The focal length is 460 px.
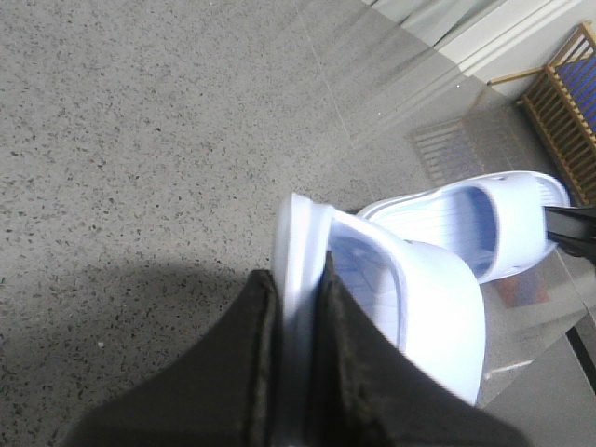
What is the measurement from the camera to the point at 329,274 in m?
0.117

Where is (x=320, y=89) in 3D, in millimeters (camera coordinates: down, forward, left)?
(-132, 536, -26)

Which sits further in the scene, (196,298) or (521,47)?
(521,47)

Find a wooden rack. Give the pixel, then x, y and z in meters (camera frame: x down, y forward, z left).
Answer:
(568, 102), at (-0.283, 1.308, -0.766)

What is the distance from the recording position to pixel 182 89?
1.178 feet

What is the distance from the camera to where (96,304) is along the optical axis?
23.4 centimetres

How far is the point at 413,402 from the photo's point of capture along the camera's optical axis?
0.065 metres

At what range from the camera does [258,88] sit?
440mm

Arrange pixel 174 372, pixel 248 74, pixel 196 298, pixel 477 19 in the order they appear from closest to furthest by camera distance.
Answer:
1. pixel 174 372
2. pixel 196 298
3. pixel 248 74
4. pixel 477 19

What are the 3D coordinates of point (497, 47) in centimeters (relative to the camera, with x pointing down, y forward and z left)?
(-38.2, 113.5, -49.0)

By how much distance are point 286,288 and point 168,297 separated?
169mm

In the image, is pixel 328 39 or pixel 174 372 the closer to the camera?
pixel 174 372

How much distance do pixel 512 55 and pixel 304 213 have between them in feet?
4.218

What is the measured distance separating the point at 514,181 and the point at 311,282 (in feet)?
1.272

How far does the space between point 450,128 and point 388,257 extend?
743 mm

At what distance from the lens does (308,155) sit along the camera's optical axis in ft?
1.477

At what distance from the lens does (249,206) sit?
13.84 inches

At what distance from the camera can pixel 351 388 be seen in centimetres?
7.1
